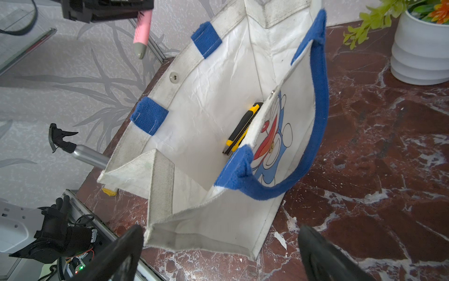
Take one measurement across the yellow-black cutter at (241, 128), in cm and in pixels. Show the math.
True size: about 14.5 cm
Edges: (226, 154), (257, 102)
Size in pixels = sqrt((257 - 226)^2 + (154 - 102)^2) = 61 px
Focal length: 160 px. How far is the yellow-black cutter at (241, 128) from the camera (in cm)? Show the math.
Distance = focal length * true size / size in pixels = 160 * 14.5 / 61 = 38.0 cm
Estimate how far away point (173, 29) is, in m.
0.720
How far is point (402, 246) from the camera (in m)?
0.214
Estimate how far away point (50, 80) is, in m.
0.560
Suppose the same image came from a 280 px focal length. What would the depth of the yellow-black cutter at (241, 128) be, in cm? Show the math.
Distance = focal length * true size / size in pixels = 280 * 14.5 / 61 = 66.6 cm
